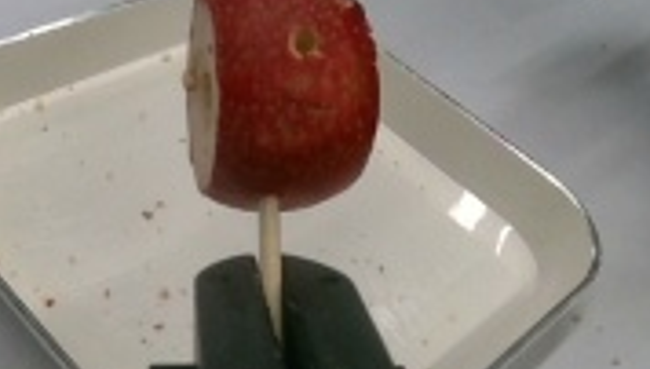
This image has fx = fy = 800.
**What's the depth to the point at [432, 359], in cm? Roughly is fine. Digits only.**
20

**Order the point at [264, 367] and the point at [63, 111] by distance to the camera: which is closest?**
point at [264, 367]

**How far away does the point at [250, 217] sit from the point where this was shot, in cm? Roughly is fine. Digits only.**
22

